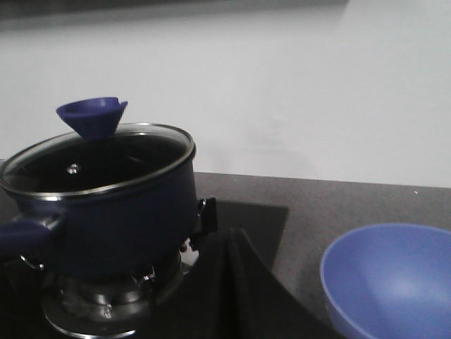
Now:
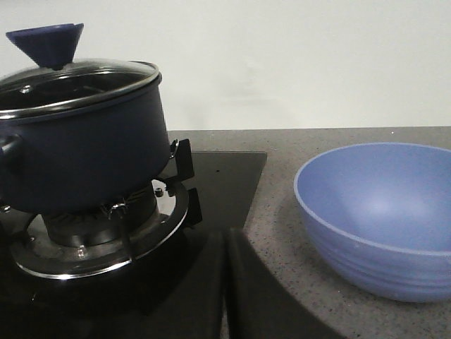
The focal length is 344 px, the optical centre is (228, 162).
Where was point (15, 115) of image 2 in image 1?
[62, 198]
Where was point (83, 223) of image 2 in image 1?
[112, 284]
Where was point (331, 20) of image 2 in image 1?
[358, 80]
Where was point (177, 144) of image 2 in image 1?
[204, 203]
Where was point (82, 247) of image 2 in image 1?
[109, 306]
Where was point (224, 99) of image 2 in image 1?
[248, 146]
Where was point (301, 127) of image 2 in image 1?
[323, 178]
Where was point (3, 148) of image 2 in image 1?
[49, 226]
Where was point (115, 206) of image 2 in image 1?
[146, 278]
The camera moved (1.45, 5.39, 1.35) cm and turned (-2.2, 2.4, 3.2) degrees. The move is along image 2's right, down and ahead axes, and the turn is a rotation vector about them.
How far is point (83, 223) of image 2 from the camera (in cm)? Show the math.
Same point in image 1: (112, 284)
Lens distortion: small
Without the rotation = (112, 284) rotated by (2.2, -2.4, -3.2) degrees = (104, 278)
Shift in y = 278 - 223 = 55 px
Pixels from centre = 278 - 162 = 116 px
Depth = (focal length * move down - pixels from centre * move ahead) / shift = (344 * 5.39 - 116 * 1.35) / 55 = (1854.16 - 156.6) / 55 = 1697.56 / 55 = 30.9 cm
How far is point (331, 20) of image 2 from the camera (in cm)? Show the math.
Same point in image 1: (358, 80)
Lens distortion: small
Without the rotation = (358, 80) rotated by (2.2, -2.4, -3.2) degrees = (338, 60)
Shift in y = 60 - 20 = 40 px
Pixels from centre = 60 - 162 = -102 px
Depth = (focal length * move down - pixels from centre * move ahead) / shift = (344 * 5.39 - (-102) * 1.35) / 40 = (1854.16 - (-137.7)) / 40 = 1991.86 / 40 = 49.8 cm
